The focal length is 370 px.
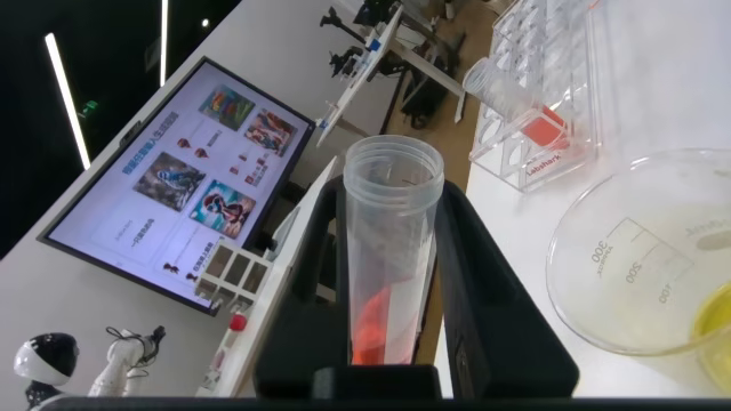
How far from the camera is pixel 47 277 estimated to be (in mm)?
2546

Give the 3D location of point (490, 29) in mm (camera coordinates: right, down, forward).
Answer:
(1025, -1370, 2866)

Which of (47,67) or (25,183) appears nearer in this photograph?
(47,67)

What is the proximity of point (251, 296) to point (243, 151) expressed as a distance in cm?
165.6

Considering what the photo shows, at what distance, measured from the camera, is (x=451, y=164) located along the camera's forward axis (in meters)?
2.305

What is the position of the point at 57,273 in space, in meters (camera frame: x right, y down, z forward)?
(-2.129, 0.488, 2.575)

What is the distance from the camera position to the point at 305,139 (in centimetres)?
338.5

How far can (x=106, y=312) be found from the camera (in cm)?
260.0

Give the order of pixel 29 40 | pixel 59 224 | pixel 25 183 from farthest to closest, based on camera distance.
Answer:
pixel 25 183, pixel 29 40, pixel 59 224

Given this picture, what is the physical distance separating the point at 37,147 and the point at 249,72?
2.582 meters

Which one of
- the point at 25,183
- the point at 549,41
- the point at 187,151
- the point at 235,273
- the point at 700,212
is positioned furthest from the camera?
the point at 25,183

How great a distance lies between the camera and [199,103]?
3052 mm

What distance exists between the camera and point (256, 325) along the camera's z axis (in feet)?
4.664

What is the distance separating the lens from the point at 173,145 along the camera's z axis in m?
2.837

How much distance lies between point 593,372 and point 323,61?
434.5cm

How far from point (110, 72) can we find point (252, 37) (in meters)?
2.034

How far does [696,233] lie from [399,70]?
332.4cm

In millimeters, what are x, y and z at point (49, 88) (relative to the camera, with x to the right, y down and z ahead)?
(-3327, -1245, 3920)

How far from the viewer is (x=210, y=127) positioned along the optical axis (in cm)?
301.9

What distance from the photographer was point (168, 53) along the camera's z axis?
196.51 inches

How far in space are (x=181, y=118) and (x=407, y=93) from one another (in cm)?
188.5

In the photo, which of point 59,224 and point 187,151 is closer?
point 59,224

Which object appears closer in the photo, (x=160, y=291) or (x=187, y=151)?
(x=160, y=291)
